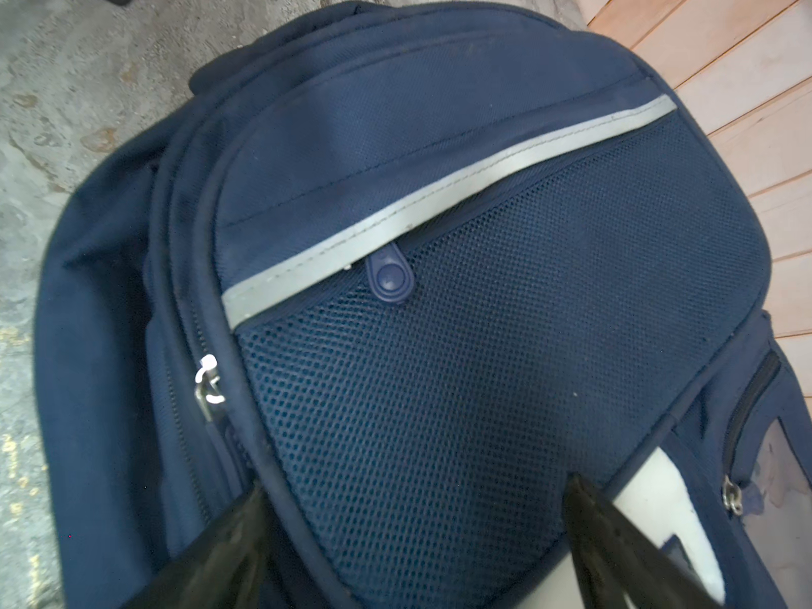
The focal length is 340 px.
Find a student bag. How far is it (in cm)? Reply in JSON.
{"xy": [481, 369], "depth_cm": 10.7}
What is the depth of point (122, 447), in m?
0.10
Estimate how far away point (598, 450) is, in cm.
11.3
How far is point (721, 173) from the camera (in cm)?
17.9
